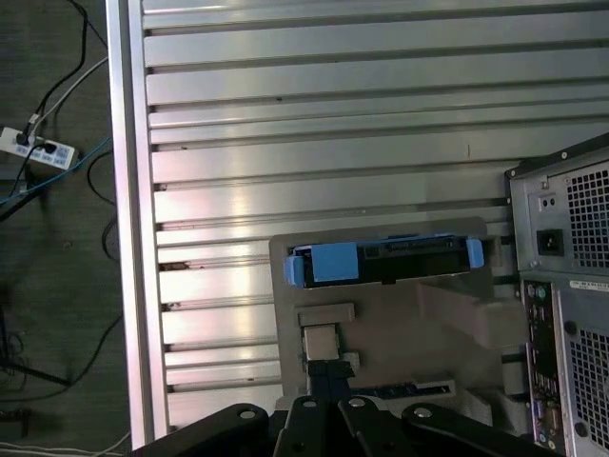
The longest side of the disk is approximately 0.114 metres.
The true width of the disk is 0.025 metres.
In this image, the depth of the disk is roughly 0.217 metres.
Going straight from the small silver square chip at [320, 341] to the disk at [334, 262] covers 0.164 metres.
